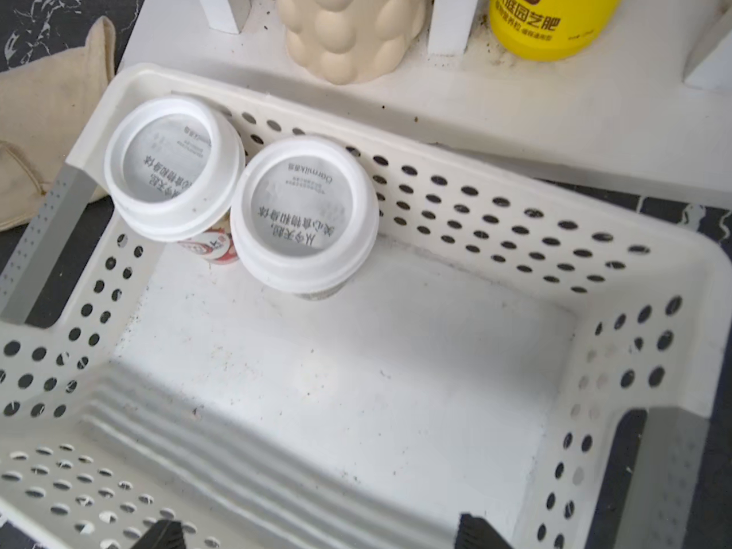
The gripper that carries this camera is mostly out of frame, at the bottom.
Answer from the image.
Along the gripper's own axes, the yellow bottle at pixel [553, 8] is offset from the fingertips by 12.6 centimetres right, 13.5 centimetres up and 19.9 centimetres forward.
